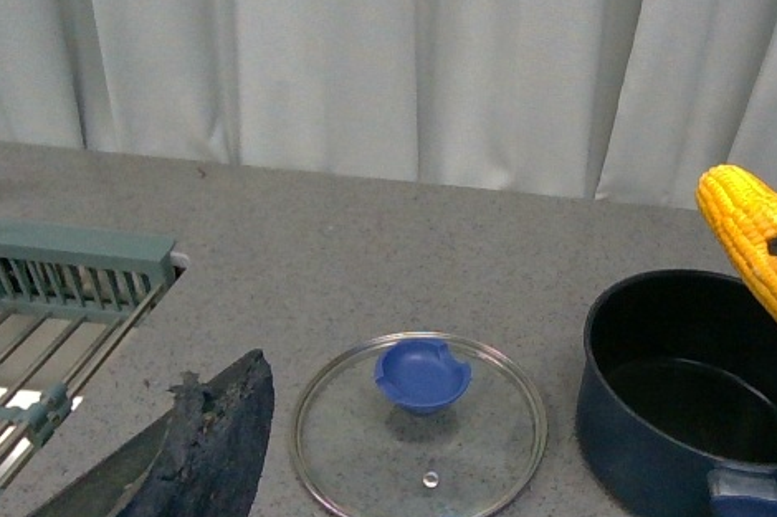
The alignment correction needed for the lid @ <404, 466> in the tool frame is 59 mm left and 258 mm down.
Along its own axes, the gripper should go toward the pot @ <701, 422> by 143 mm right and 263 mm down.
The along-axis distance from the fingertips to the pot @ <701, 422> works out to 260 mm.
